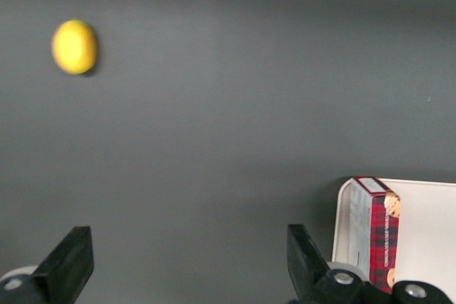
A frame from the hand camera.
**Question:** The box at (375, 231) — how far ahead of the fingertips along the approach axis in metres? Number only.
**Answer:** 0.253

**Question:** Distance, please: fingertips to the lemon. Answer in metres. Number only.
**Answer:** 0.431

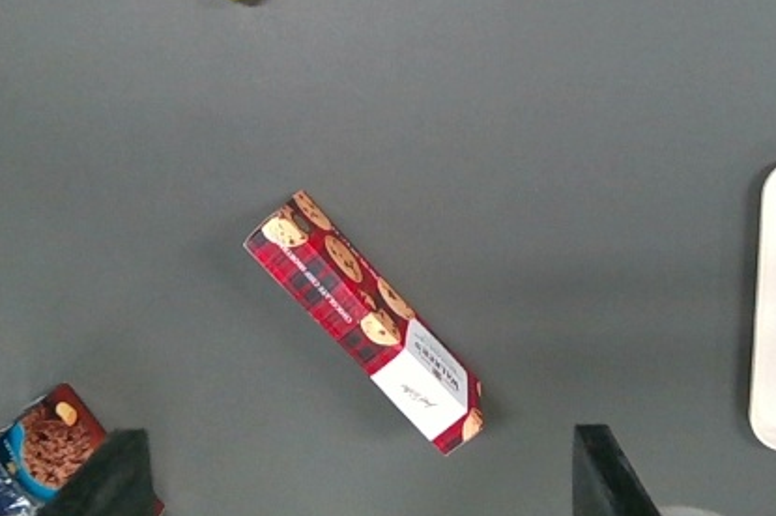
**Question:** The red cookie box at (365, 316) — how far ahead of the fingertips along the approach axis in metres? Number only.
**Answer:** 0.371

